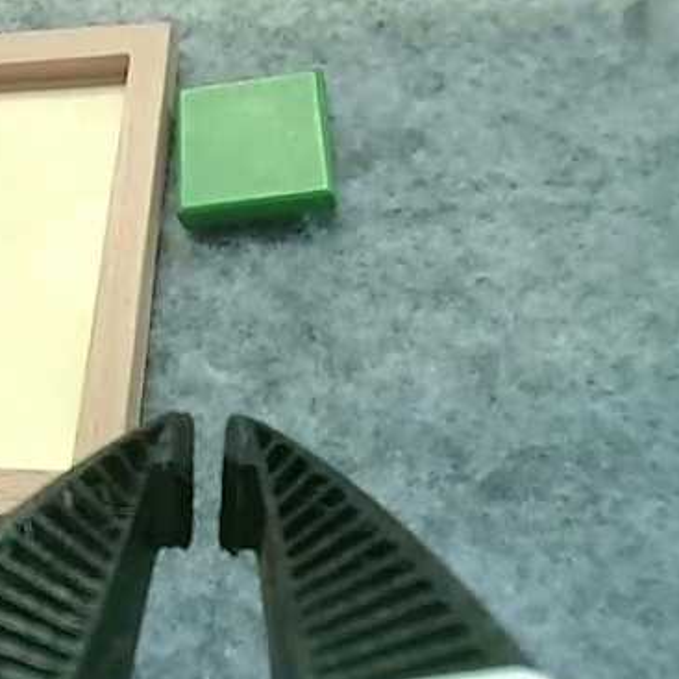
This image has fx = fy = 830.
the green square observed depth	18.7cm
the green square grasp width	3.4cm
